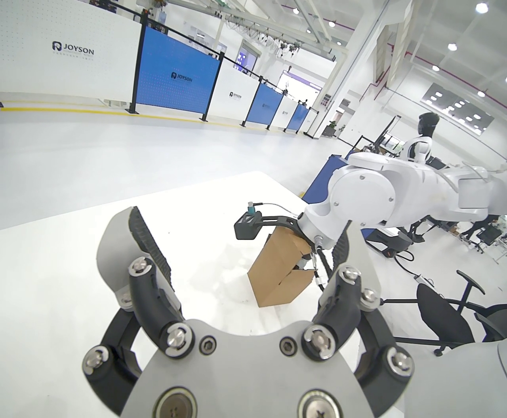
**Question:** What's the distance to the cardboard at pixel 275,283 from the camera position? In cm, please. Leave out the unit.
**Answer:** 33.5

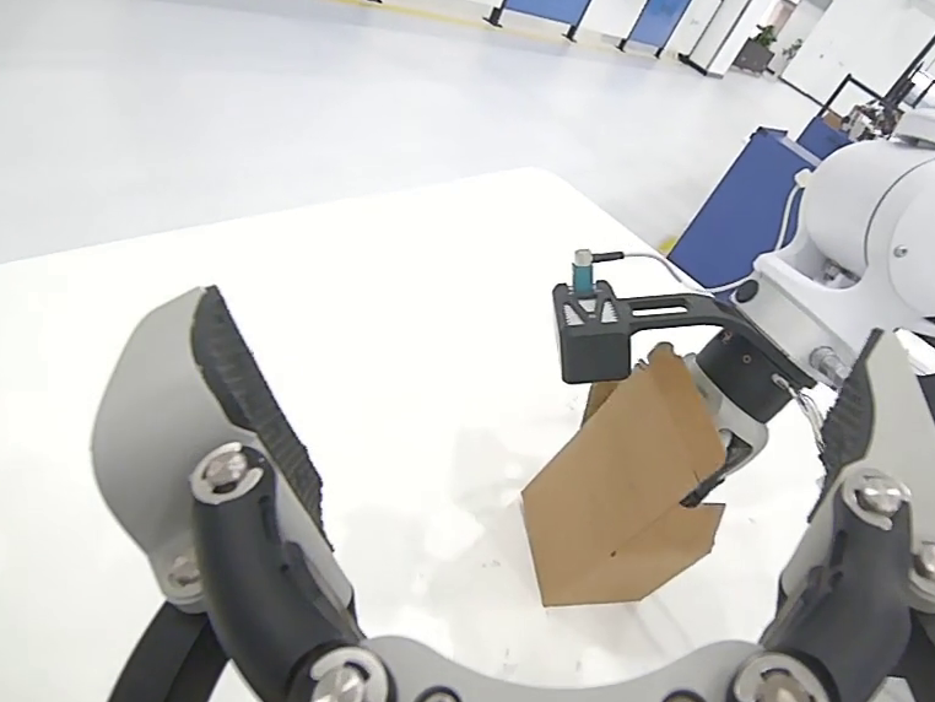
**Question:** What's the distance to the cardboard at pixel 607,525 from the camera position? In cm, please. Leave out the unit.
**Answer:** 33.4

